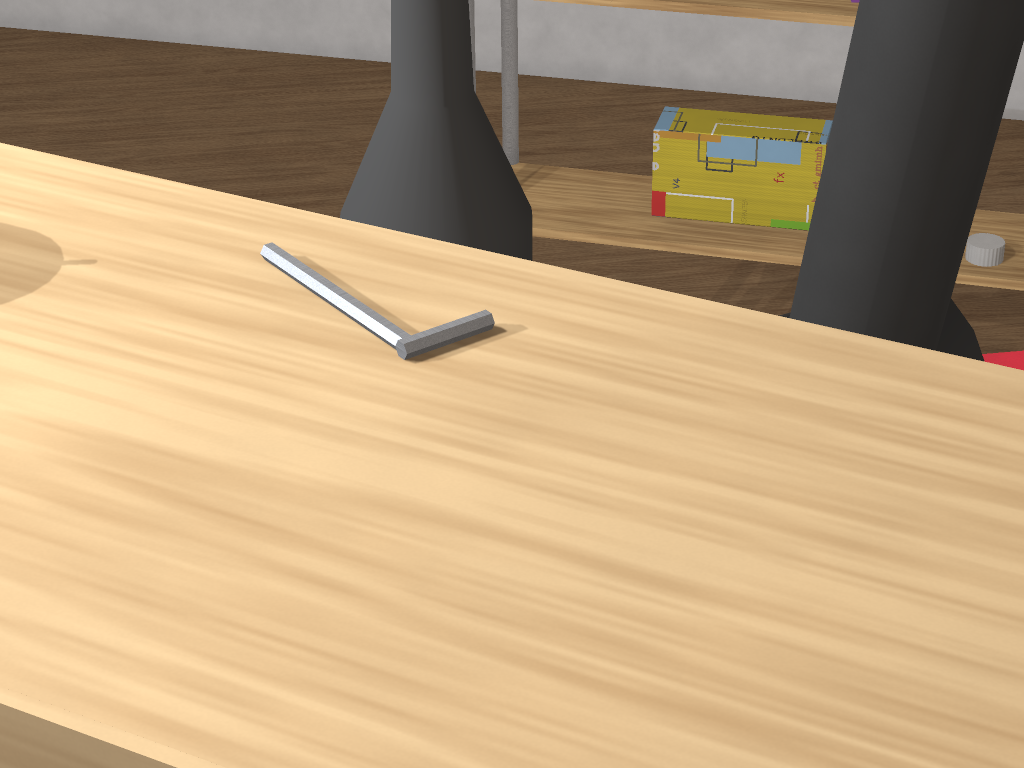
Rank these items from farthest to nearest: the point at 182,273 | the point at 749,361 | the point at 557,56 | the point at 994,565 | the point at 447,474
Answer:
the point at 557,56 > the point at 182,273 > the point at 749,361 > the point at 447,474 > the point at 994,565

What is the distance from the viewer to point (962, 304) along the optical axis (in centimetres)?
294.5

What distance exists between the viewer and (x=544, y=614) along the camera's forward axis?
0.41 meters

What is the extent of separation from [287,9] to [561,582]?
3.51m

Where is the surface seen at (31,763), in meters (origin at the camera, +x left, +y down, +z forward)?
(0.090, 0.071, 0.387)

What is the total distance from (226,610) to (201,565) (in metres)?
0.02

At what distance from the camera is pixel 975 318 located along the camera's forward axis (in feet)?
9.54

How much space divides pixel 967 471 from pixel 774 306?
8.248ft

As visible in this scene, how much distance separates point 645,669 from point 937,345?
1.537 ft

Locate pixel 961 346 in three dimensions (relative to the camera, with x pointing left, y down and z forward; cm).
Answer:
(-18.4, -1.5, 84.5)

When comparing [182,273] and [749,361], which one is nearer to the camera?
[749,361]

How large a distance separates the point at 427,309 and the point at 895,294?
32.3 cm

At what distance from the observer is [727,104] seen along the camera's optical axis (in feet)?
11.87

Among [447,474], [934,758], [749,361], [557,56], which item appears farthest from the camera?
[557,56]

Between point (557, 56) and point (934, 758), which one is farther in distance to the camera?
point (557, 56)

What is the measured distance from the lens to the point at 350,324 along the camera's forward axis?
0.51 meters

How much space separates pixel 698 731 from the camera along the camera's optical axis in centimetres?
37.4

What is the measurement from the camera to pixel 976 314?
2918 millimetres

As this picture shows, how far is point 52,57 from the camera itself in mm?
3853

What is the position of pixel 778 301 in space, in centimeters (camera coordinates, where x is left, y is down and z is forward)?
(-38.3, -11.9, 295.9)

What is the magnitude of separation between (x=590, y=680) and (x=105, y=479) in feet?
0.41

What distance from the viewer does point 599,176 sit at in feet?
7.00
